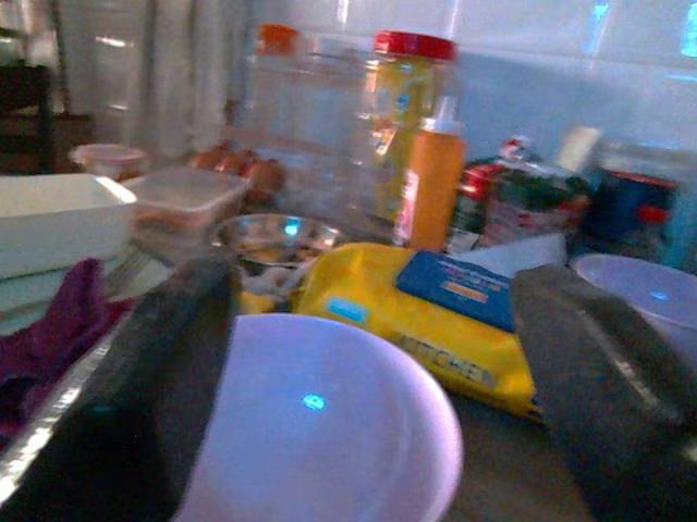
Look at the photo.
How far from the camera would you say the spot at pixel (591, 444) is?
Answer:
I'd say 69 mm.
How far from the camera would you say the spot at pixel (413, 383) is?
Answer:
I'd say 210 mm.
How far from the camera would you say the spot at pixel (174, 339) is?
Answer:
I'd say 65 mm.
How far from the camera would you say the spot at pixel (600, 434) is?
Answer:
I'd say 67 mm.
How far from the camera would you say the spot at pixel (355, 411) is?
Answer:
I'd say 217 mm.
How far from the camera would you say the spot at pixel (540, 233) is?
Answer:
I'd say 430 mm.
